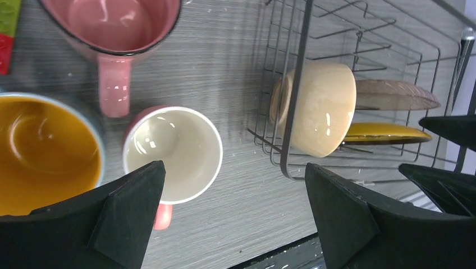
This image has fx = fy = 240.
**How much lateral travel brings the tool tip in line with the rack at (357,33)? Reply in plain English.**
The off-center distance of the rack at (357,33) from the gripper centerline is 0.212 m right.

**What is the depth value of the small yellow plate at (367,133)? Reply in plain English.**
Looking through the camera, the small yellow plate at (367,133) is about 0.271 m away.

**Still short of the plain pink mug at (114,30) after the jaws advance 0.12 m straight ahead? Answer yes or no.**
yes

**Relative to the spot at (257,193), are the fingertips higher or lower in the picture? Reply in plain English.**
In the picture, the fingertips appear higher than the spot at (257,193).

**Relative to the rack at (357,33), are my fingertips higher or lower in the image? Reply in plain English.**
In the image, the fingertips appear lower than the rack at (357,33).

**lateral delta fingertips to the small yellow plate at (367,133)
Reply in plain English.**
The left/right gap between the gripper fingers and the small yellow plate at (367,133) measures 0.149 m right.

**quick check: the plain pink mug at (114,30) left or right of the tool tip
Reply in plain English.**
In this image, the plain pink mug at (114,30) sits on the gripper's left.

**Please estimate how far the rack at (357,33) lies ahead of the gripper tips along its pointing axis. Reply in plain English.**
The rack at (357,33) lies ahead of the gripper tips, along the gripper axis, by 0.322 m.

